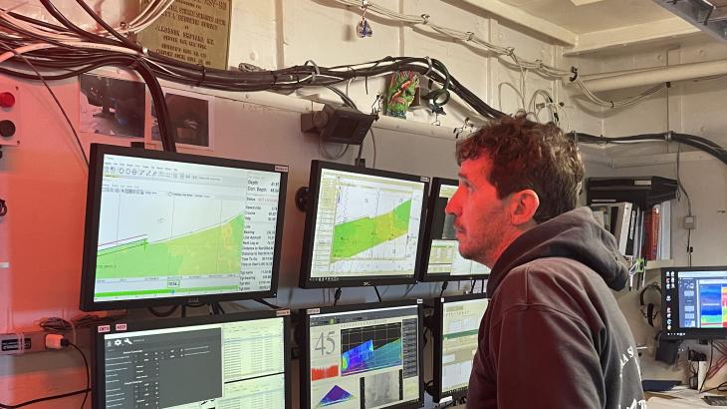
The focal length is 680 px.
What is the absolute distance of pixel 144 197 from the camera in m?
1.58

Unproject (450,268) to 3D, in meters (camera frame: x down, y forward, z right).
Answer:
(0.25, 2.61, 0.34)

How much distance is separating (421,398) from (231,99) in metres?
1.20

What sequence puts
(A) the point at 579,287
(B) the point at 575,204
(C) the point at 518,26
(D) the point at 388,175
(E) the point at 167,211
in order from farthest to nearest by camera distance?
(C) the point at 518,26 > (D) the point at 388,175 > (E) the point at 167,211 > (B) the point at 575,204 > (A) the point at 579,287

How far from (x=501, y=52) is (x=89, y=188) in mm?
2339

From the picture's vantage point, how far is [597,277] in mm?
1152

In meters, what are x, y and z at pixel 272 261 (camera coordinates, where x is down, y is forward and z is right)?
(0.16, 1.90, -0.26)

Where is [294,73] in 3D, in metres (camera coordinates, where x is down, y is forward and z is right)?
(-0.42, 2.17, -0.22)

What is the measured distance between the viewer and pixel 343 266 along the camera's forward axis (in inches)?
84.9

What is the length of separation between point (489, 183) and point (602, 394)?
1.50 feet

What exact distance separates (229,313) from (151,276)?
0.25 metres

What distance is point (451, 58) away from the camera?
3.05 meters

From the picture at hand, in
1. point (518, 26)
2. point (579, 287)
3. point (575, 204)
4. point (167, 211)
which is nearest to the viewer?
point (579, 287)

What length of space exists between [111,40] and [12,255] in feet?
1.90

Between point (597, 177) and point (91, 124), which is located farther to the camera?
point (597, 177)

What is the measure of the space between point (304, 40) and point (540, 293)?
1548 millimetres

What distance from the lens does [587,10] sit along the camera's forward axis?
3391 millimetres

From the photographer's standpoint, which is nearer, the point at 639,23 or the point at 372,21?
the point at 372,21

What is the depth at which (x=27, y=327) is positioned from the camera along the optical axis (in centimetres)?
156

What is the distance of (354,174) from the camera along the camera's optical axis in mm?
2129

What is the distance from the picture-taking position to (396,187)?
230cm

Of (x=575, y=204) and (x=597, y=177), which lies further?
(x=597, y=177)

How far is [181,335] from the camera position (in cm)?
166
